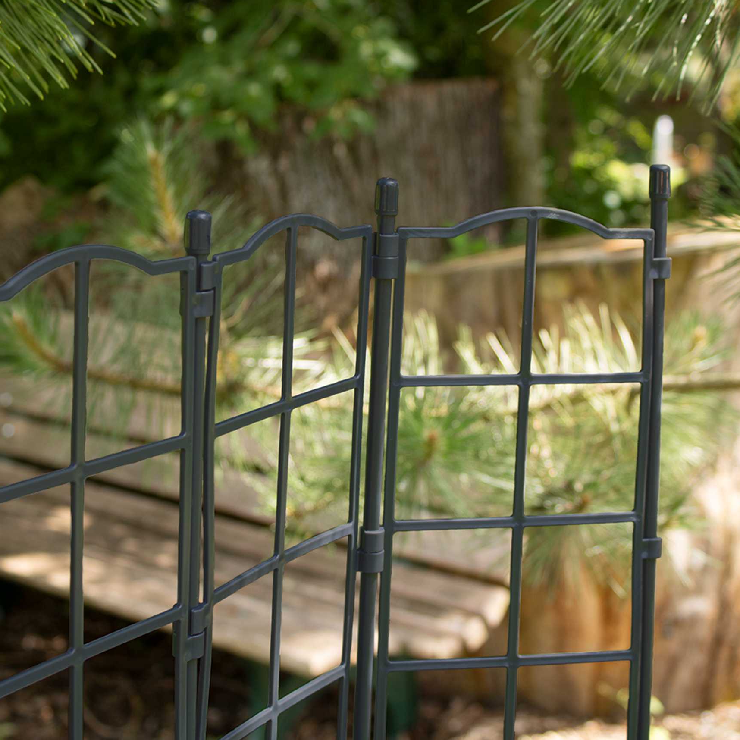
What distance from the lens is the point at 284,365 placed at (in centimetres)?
125

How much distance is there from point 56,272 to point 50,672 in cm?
299

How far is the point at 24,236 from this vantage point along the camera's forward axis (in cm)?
382

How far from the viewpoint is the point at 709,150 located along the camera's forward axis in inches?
244

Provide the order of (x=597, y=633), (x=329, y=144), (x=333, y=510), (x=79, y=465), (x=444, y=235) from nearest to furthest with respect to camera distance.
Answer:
(x=79, y=465) → (x=444, y=235) → (x=333, y=510) → (x=597, y=633) → (x=329, y=144)

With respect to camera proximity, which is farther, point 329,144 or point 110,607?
point 329,144

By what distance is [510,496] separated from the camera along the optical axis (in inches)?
73.7

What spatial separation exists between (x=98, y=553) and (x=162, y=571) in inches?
8.3

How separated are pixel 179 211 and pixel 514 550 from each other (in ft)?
3.73

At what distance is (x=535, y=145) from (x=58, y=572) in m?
2.81

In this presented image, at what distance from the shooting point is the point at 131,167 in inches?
83.2

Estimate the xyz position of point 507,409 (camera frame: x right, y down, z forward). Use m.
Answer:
(0.28, 0.08, 1.91)

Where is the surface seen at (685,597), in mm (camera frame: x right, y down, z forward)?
(827, 596, 2441)

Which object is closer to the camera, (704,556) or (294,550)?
(294,550)

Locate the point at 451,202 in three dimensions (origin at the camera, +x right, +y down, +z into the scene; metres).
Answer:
(0.35, -0.73, 4.05)

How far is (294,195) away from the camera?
3.59 metres

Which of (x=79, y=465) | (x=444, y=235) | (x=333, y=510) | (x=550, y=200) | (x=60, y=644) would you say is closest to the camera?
(x=79, y=465)

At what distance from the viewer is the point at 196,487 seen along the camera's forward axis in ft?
3.72

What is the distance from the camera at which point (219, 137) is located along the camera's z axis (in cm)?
327

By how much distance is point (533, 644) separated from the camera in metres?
2.55

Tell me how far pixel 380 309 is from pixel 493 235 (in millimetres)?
2970

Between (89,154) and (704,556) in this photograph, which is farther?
(89,154)

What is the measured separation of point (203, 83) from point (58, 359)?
1.48 m
